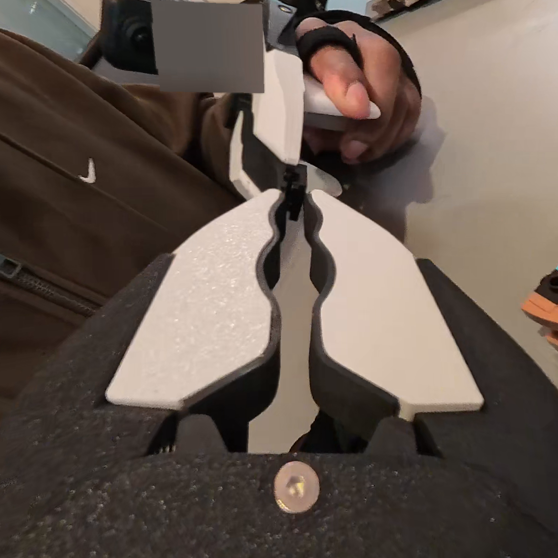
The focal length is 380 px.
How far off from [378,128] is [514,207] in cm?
8.1

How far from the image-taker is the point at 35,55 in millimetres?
313

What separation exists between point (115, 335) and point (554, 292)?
0.396 ft

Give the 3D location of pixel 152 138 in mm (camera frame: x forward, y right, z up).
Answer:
(353, -120, 138)

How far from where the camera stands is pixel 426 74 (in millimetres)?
275

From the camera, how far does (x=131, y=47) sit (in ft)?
0.680

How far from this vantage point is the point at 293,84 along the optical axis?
0.148 meters

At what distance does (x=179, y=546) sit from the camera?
0.051m

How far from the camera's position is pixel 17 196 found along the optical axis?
0.851ft

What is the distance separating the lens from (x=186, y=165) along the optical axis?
360 mm

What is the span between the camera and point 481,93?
0.727ft

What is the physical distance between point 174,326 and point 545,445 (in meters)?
0.066

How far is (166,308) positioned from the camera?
0.084 meters

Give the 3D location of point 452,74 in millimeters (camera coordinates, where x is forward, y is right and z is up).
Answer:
(252, 126, 150)

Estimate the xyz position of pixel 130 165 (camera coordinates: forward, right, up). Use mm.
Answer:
(328, -128, 103)

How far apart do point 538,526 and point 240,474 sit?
38 mm
